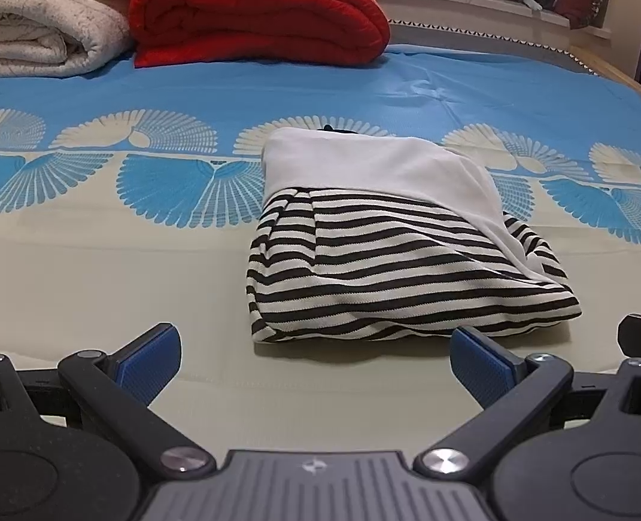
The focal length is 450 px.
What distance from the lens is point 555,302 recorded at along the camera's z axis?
1.233ft

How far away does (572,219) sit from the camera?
52.1cm

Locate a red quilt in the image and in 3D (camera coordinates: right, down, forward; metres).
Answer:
(260,4), at (-0.125, -0.529, 0.799)

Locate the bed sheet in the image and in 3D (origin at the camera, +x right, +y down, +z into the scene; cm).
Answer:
(33,267), at (-31.3, 1.4, 40.9)

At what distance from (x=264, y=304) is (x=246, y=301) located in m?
0.04

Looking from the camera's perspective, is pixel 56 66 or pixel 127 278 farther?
pixel 56 66

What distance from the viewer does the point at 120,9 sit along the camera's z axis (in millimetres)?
820

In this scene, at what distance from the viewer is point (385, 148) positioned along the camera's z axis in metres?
0.50

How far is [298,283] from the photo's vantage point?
1.224ft

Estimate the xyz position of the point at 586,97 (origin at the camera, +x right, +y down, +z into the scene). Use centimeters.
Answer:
(65.8, -38.6, 88.4)

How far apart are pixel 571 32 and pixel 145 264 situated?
1.68 meters

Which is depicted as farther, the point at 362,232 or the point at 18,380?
the point at 362,232

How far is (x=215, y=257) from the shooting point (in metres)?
0.45

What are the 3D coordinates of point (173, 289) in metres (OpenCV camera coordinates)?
(-0.141, 0.030, 0.409)

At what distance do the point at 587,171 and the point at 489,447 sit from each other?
70.7 cm

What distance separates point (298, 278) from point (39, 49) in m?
0.90

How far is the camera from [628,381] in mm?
78

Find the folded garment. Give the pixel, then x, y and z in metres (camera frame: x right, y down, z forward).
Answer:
(404, 255), at (0.075, -0.004, 0.393)

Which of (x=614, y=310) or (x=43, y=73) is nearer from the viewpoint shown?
(x=614, y=310)

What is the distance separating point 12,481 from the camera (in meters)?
0.05
